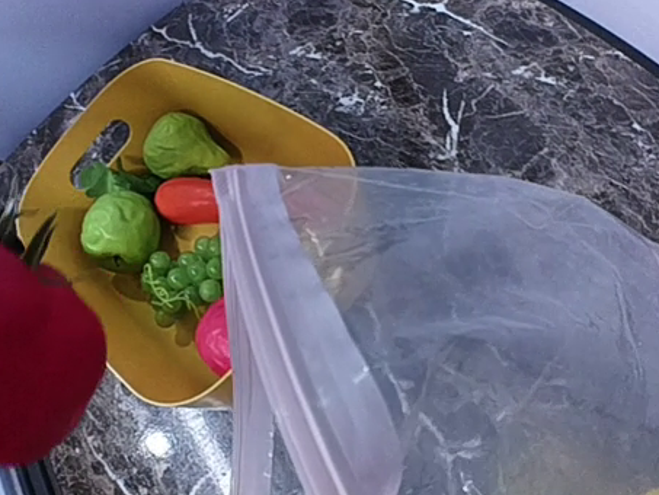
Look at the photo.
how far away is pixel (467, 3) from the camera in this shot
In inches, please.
19.5 inches

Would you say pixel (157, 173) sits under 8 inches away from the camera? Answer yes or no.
no

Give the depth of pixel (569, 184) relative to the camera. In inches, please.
14.7 inches

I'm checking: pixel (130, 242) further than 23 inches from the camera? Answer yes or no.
no

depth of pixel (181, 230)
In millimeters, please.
466 millimeters

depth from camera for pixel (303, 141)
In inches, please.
14.0 inches

